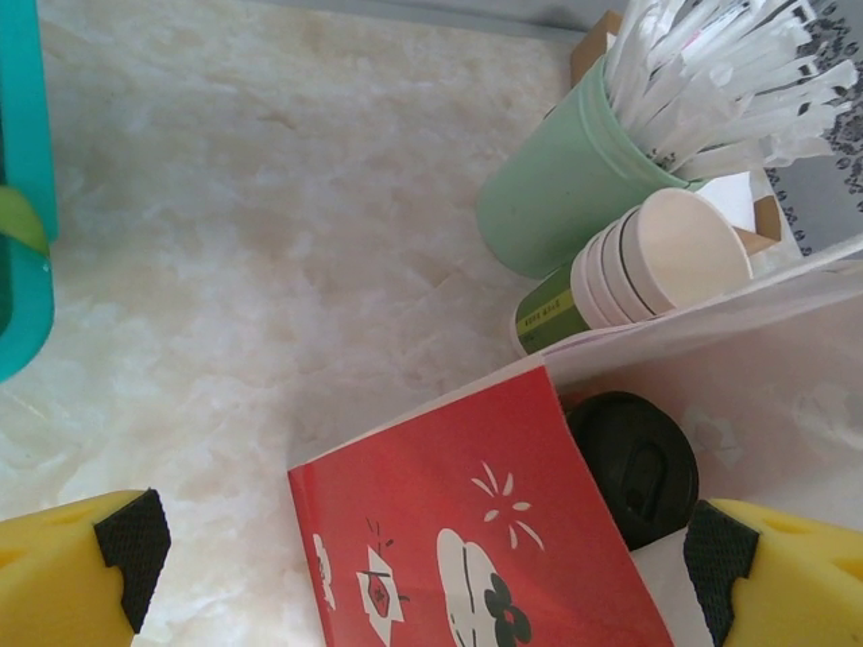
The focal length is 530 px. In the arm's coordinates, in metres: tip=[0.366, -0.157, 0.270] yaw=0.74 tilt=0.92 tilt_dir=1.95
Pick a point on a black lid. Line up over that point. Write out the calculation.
Black lid: at (637, 452)
Where the gripper would land: (244, 533)
Offset right in the image: about 0.179 m
Offset up in the image: about 0.041 m
Image right, in the arm's axes = (cos(yaw), sin(yaw)) = (cos(0.74), sin(0.74)) = (0.738, 0.674)
Image up, in the arm's axes = (-sin(yaw), cos(yaw)) = (-0.674, 0.738)
Move = offset right * image right + offset up * image up = 0.179 * (0.738, 0.674) + 0.041 * (-0.674, 0.738) = (0.104, 0.151) m
Target = tip + move = (0.366, -0.157) + (0.104, 0.151) = (0.470, -0.006) m
Distance to move = sqrt(0.104^2 + 0.151^2) = 0.183 m
Lined up already (within 0.02 m)? 0.183 >= 0.02, so no
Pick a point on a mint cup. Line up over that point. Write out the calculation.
Mint cup: at (580, 174)
Where the gripper would land: (244, 533)
Offset right in the image: about 0.170 m
Offset up in the image: about 0.220 m
Image right, in the arm's axes = (cos(yaw), sin(yaw)) = (cos(0.74), sin(0.74)) = (0.738, 0.674)
Image up, in the arm's axes = (-sin(yaw), cos(yaw)) = (-0.674, 0.738)
Move = offset right * image right + offset up * image up = 0.170 * (0.738, 0.674) + 0.220 * (-0.674, 0.738) = (-0.023, 0.277) m
Target = tip + move = (0.366, -0.157) + (-0.023, 0.277) = (0.343, 0.120) m
Distance to move = sqrt((-0.023)^2 + 0.277^2) = 0.278 m
Lined up already (within 0.02 m)? 0.278 >= 0.02, so no
